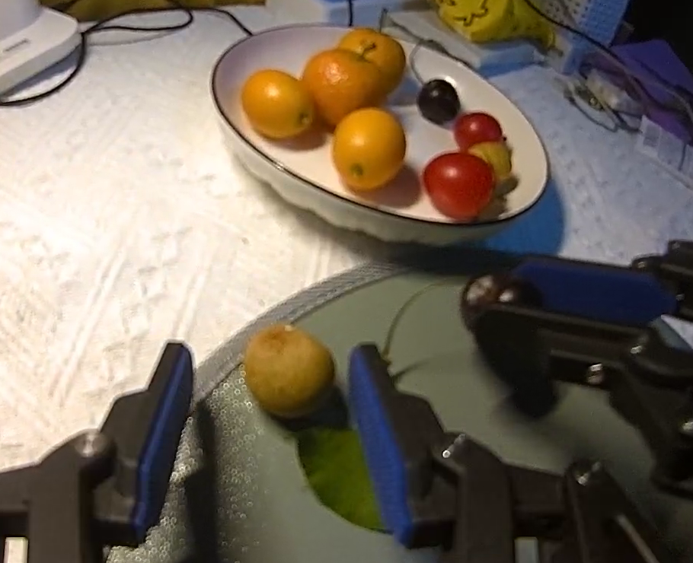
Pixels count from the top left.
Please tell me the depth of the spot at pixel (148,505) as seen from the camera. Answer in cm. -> Around 6.9 centimeters.
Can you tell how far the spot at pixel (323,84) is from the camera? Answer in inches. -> Around 8.2 inches.
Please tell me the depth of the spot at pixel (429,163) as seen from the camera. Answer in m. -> Around 0.203 meters.
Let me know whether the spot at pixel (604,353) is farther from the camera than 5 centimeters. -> Yes.
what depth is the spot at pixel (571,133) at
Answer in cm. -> Around 32.2 centimeters.
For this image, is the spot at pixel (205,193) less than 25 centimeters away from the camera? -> Yes.
